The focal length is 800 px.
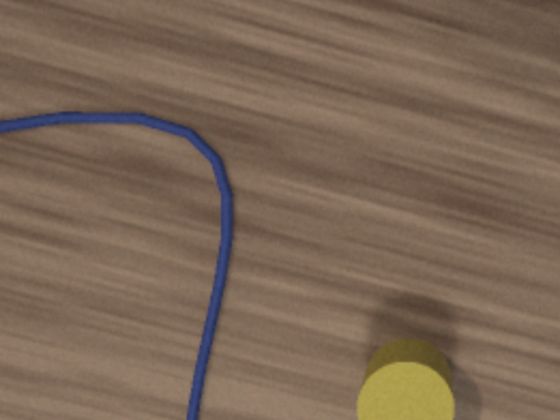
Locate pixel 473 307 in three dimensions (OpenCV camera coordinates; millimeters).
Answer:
(53, 27, 217)

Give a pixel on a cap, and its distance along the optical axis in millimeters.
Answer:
(406,397), 198 millimeters

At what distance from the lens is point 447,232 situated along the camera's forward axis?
21.6cm

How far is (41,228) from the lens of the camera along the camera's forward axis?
0.237 m

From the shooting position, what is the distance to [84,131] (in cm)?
23.2

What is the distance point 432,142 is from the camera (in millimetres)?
215

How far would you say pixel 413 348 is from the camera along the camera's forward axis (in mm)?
210

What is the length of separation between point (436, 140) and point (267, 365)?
79 mm

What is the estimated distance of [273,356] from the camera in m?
0.228

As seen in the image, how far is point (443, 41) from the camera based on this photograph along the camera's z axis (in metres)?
0.212

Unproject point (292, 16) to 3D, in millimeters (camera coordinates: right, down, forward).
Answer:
(4, -51, 219)

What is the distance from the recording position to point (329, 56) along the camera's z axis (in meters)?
0.218
